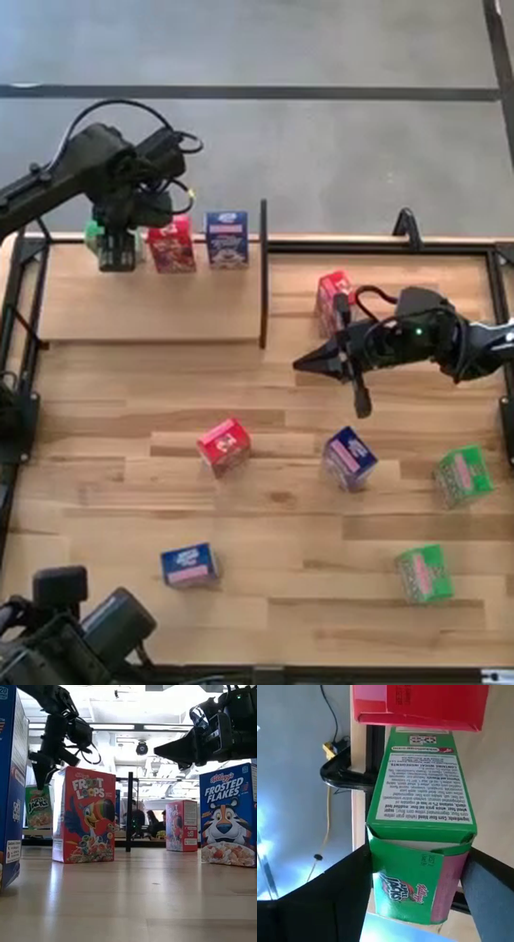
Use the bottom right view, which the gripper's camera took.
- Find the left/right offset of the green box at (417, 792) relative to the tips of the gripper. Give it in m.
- 0.002 metres left.
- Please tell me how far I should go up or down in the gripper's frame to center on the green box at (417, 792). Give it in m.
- 0.031 metres up.
